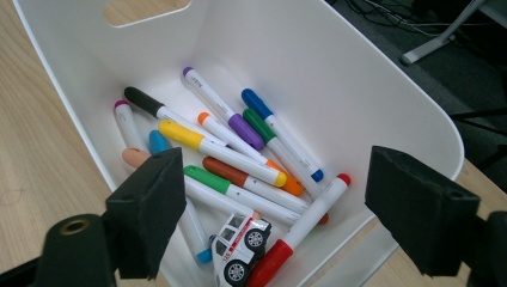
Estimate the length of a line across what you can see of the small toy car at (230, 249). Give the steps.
Real span ≈ 4.0 cm
Edge pixels: (211, 245), (260, 257)
Span in the image = √((260 - 211)² + (257 - 245)²) = 50 px
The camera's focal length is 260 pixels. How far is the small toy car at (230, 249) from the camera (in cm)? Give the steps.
Distance = focal length × real span / span in the image = 260 × 4.0 / 50 = 20.8 cm
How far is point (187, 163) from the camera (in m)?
0.269
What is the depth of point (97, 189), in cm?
24.4
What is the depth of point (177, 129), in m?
0.258
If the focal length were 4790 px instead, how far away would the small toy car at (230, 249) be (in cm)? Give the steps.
Distance = focal length × real span / span in the image = 4790 × 4.0 / 50 = 383.2 cm
